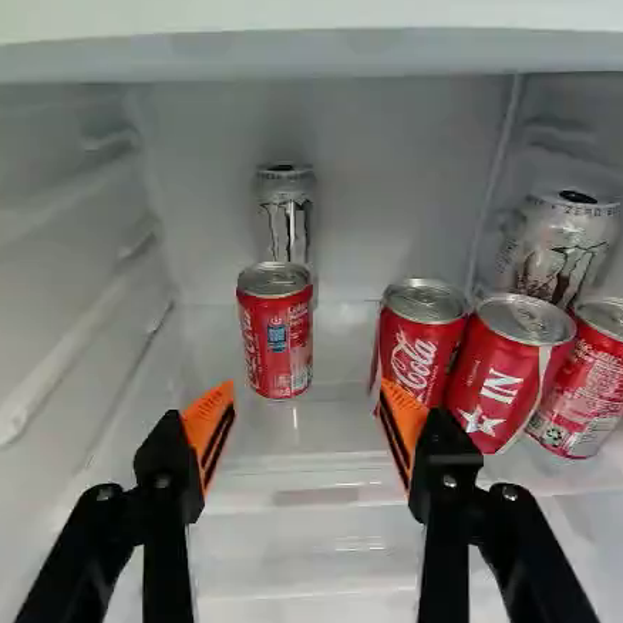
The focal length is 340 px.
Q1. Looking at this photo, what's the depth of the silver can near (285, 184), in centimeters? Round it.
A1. I'd say 30 cm.

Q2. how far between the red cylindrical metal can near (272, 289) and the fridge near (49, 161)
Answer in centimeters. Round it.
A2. Roughly 16 cm.

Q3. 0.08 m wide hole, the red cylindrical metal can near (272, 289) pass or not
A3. Yes

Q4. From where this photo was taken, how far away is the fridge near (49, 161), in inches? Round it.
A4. The camera is 8 in from the fridge near (49, 161).

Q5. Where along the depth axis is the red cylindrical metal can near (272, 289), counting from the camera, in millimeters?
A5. Close to 239 mm.

